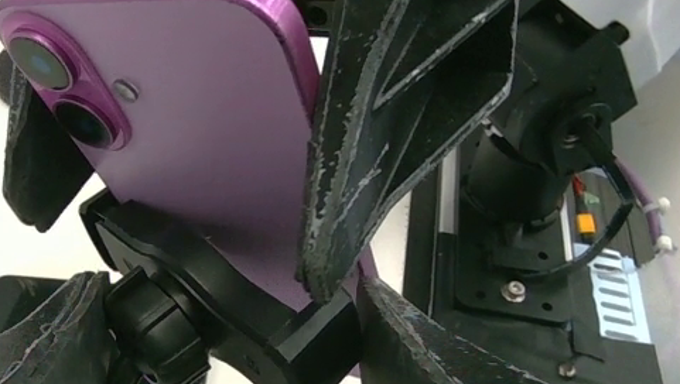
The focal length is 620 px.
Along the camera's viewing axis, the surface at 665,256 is 44.2 centimeters out.
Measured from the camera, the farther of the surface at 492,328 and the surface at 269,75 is the surface at 492,328.
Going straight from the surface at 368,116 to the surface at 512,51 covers 5.3 centimeters.
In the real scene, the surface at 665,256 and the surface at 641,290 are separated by 3.8 centimeters, point to point.
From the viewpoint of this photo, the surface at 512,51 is 15.3 centimeters away.
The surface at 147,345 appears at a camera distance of 13.3 centimeters.
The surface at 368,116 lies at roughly 11.7 centimeters from the camera.
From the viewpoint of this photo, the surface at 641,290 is 42.1 centimeters away.
